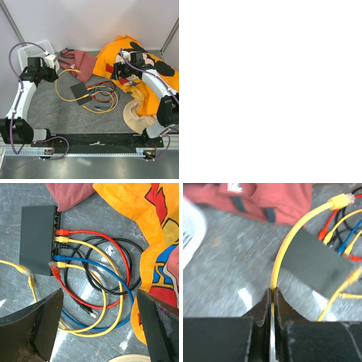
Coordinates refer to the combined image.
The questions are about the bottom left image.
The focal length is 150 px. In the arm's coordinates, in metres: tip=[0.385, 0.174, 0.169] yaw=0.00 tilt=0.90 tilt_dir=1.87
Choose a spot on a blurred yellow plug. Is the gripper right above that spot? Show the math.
Blurred yellow plug: at (24, 270)
Where the gripper would land: (124, 282)
Error right in the picture ≈ -0.254 m
Error up in the picture ≈ 0.023 m
Picture right, in the arm's axes = (cos(yaw), sin(yaw)) = (cos(0.00), sin(0.00)) = (1.000, 0.000)
Picture up, in the arm's axes = (-sin(yaw), cos(yaw)) = (0.000, 1.000)
Move = error right · picture right + error up · picture up = -0.254 · (1.000, 0.000) + 0.023 · (0.000, 1.000) = (-0.254, 0.023) m
Goal = tip + move = (0.385, 0.174) + (-0.254, 0.023) = (0.131, 0.197) m
Length of the move = √((-0.254)² + 0.023²) = 0.255 m
Lined up (within 0.02 m)? 0.255 ≥ 0.02, so no
